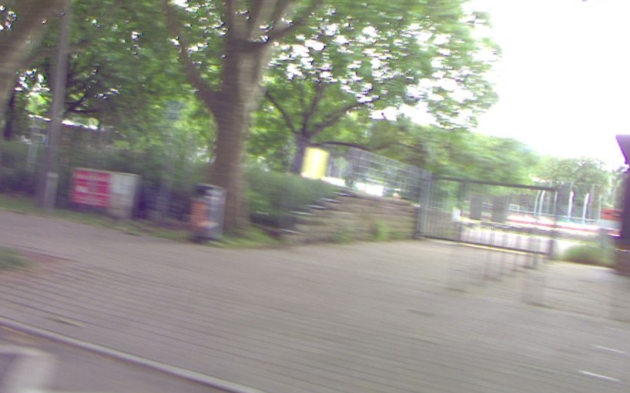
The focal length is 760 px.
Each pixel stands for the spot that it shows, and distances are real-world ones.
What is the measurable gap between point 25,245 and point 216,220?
159 inches

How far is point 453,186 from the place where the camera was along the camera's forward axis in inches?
1059

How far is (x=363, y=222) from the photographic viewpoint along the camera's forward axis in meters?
21.0

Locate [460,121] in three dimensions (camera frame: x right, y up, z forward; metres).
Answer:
(6.23, 3.13, 34.41)

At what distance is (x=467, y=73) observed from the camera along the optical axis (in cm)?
2841

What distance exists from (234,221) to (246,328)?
781 centimetres

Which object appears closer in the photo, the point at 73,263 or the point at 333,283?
the point at 73,263

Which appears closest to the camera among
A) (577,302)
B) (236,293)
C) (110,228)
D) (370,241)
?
(236,293)

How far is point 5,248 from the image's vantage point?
31.1 ft

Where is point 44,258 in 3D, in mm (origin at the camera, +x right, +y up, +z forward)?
(-3717, -828, 10048)

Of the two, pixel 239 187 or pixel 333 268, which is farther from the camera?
pixel 239 187

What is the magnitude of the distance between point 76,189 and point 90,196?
17.4 inches

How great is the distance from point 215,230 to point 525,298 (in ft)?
17.9

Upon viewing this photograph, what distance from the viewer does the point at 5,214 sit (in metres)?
15.2

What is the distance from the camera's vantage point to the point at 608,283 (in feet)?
57.4

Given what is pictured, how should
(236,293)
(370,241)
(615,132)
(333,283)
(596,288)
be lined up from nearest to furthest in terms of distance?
(236,293)
(333,283)
(596,288)
(615,132)
(370,241)

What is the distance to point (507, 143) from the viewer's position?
96.0 ft

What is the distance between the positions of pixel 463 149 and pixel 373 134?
4615 mm

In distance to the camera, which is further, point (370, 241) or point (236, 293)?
point (370, 241)

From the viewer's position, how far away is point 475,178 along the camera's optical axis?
93.5 feet

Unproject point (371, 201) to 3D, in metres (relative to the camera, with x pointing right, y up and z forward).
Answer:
(1.49, -0.13, 21.46)

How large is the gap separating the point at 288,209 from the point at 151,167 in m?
3.54

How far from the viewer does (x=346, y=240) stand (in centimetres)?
1956
